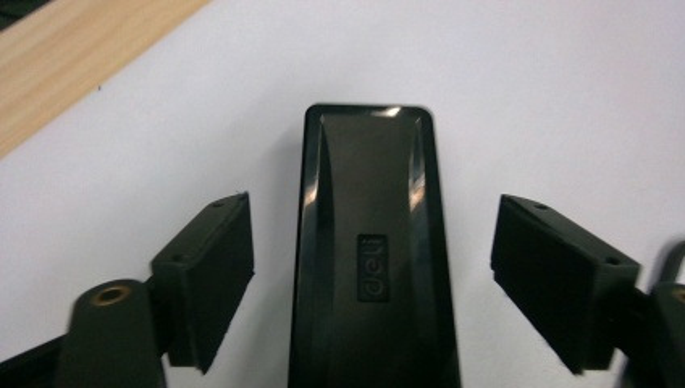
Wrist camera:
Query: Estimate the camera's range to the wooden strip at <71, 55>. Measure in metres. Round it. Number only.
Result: 0.20
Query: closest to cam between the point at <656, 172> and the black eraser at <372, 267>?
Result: black eraser at <372, 267>
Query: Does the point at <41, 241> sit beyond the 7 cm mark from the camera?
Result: Yep
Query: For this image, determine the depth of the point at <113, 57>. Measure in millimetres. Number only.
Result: 193
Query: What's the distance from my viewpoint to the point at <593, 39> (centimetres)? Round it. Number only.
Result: 19
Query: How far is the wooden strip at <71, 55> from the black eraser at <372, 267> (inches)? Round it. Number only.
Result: 8
